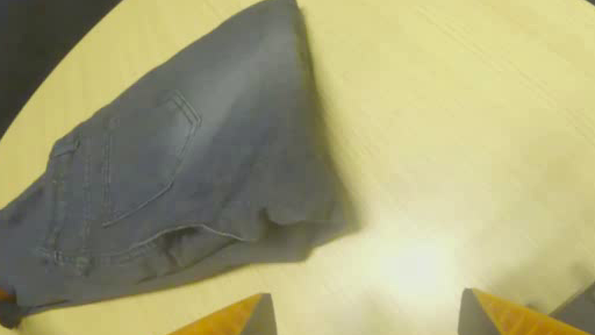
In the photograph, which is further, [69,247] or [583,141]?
[69,247]

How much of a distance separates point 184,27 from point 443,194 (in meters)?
0.347

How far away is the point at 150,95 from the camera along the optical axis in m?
0.324

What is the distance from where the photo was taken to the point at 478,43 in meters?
0.234

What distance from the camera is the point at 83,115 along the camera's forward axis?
16.38 inches

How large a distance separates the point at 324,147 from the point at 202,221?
0.333 ft

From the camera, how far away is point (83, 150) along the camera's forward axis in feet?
1.115

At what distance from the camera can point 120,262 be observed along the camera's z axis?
0.256 meters

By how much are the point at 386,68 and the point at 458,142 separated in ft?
0.280

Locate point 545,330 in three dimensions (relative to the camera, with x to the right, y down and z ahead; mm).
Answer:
(76, 62, 90)

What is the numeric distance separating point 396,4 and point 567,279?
268 millimetres

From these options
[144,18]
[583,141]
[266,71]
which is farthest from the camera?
[144,18]

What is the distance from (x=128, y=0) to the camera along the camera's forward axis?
51.0 centimetres

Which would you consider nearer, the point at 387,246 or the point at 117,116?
the point at 387,246

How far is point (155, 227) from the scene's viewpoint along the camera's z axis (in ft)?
0.754

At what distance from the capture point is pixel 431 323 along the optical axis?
0.185 metres

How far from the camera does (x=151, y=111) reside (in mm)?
312

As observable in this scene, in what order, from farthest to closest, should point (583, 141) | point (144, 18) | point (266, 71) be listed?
1. point (144, 18)
2. point (266, 71)
3. point (583, 141)

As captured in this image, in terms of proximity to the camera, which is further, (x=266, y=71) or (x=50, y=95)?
(x=50, y=95)

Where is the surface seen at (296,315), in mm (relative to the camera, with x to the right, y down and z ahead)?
(-4, 107, 221)

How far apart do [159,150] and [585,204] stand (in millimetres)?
301

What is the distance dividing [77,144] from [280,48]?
9.85 inches

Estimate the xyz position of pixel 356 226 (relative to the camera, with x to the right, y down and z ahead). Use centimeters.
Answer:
(3.5, 4.1, 22.5)
